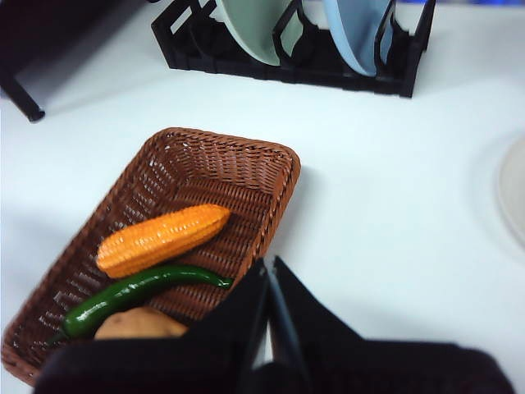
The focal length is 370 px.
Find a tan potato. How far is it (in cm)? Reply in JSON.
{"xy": [143, 322], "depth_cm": 30.6}
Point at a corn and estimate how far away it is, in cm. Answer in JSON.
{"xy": [141, 245], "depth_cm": 36.0}
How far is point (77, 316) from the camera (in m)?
0.339
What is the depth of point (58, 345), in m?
0.348
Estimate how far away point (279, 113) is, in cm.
54.3
